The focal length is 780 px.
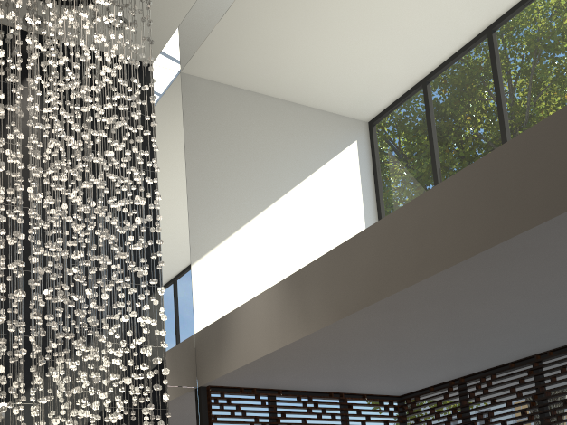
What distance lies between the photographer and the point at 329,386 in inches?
282

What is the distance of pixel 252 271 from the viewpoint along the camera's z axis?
760cm

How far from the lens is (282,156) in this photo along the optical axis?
8365mm

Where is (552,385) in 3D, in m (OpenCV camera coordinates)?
(2.23, 1.41, 6.43)

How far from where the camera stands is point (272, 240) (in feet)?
25.8

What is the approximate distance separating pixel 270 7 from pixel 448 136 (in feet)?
7.00

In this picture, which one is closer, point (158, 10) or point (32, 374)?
point (32, 374)

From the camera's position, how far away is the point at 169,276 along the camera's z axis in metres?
7.08

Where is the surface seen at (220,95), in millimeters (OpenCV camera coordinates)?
(-638, -1125, 8227)

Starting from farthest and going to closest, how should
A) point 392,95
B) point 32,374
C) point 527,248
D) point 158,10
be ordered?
point 392,95
point 158,10
point 32,374
point 527,248

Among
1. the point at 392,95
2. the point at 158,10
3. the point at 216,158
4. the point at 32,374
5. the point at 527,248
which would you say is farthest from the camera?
the point at 392,95

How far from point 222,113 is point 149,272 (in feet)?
6.43

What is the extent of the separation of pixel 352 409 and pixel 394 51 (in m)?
3.45

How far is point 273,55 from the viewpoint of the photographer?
798cm

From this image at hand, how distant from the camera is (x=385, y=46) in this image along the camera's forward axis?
26.3 ft

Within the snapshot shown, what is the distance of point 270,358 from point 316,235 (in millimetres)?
2429

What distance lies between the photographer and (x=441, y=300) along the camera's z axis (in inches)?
195

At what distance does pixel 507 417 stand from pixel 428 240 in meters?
2.91

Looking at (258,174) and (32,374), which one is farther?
(258,174)

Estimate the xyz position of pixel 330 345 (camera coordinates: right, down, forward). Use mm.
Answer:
(356, 976, 5774)

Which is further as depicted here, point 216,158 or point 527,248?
point 216,158

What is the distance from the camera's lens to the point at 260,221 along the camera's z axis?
789 cm

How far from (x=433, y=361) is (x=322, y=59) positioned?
3.23 metres
